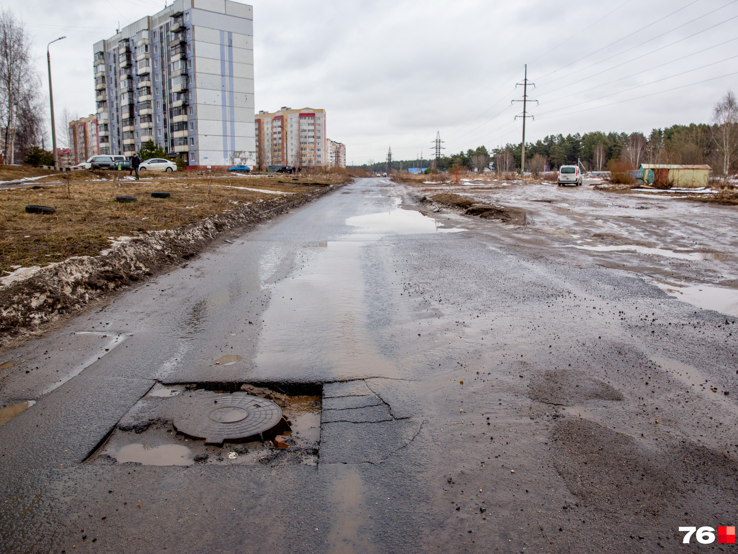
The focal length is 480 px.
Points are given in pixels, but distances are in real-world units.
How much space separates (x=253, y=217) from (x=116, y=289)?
941cm

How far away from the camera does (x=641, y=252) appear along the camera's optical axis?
10129 mm

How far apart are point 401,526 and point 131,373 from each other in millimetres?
2866

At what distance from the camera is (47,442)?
3.09 meters

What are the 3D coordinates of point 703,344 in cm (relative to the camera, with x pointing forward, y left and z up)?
(478, -328, -66)

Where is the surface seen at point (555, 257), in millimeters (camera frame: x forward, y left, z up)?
(9549, -3663, 375)

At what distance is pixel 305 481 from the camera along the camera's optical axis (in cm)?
274

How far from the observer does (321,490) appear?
8.69 feet

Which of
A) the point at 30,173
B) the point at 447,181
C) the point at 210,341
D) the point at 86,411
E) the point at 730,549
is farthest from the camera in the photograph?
the point at 447,181

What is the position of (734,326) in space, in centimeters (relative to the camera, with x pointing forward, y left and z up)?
(532, -399, -54)

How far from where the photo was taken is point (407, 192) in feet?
117

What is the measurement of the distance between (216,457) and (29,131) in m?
67.0

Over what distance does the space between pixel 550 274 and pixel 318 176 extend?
2377 inches

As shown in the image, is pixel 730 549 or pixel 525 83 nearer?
pixel 730 549

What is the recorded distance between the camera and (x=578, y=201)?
81.2 ft

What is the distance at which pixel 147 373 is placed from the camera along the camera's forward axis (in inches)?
165

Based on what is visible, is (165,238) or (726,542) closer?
(726,542)

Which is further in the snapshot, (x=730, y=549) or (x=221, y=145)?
(x=221, y=145)

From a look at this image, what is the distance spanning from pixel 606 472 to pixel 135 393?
11.1ft

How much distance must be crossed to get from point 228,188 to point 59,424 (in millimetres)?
25104

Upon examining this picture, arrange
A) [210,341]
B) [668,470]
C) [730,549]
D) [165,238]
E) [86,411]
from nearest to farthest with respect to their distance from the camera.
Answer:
[730,549], [668,470], [86,411], [210,341], [165,238]

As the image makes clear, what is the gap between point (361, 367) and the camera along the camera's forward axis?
4.32 meters

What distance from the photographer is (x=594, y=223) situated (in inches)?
605
